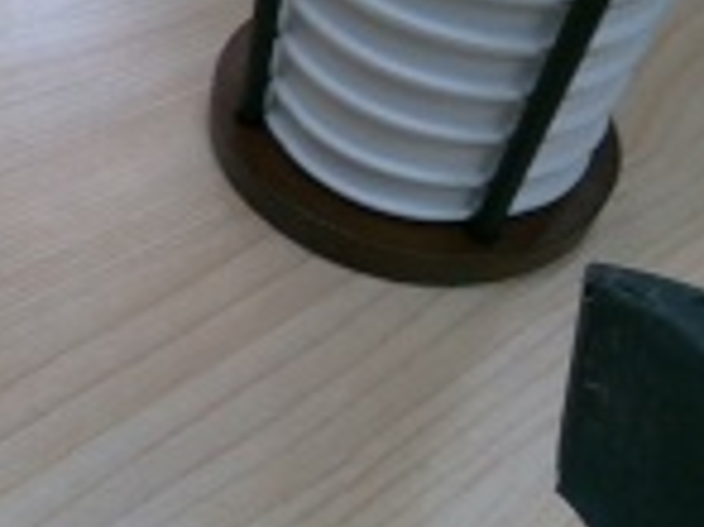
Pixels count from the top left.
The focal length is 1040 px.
[request] Judge whether the surface at [294, 452] lies more than 40 centimeters away from the camera.
[reply] No.
[request] Along the viewing direction, how far away is the surface at [280, 131] (cm)?
[reply] 26.3 centimeters.
[request] From the camera's viewpoint, is the surface at [59, 505] closer in than the surface at [227, 270]?
[reply] Yes.
[request] Depth reading at the surface at [246, 347] (cm)?
[reply] 23.8 centimeters.
